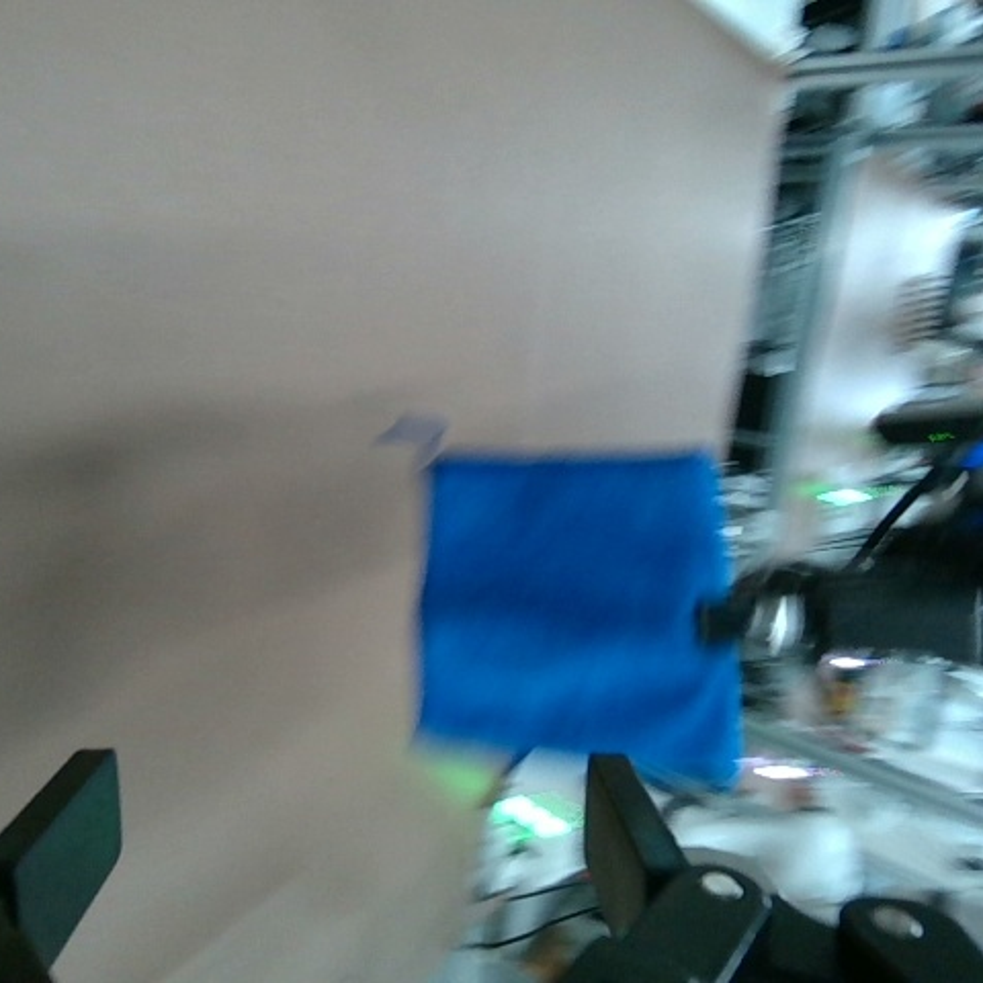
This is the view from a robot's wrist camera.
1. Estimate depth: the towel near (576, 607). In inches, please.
About 14.7 inches.
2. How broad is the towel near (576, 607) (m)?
About 0.129 meters.
